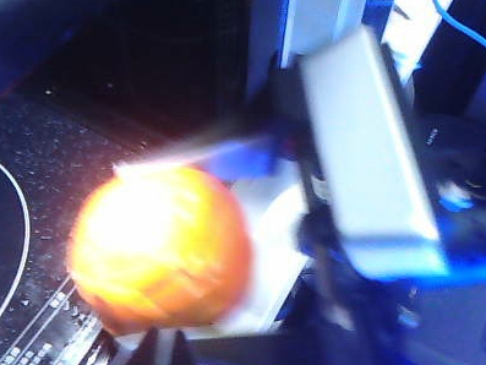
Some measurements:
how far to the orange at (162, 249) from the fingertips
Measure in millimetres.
Approximately 106 millimetres

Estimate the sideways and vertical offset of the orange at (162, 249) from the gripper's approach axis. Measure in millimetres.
Left 12 millimetres / down 60 millimetres

